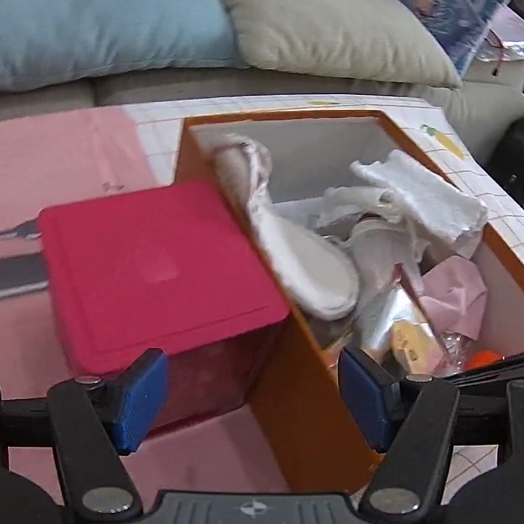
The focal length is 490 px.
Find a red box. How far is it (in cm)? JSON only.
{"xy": [161, 267], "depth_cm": 27.6}
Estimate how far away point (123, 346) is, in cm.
23.6
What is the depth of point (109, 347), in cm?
23.3
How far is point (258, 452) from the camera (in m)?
0.333
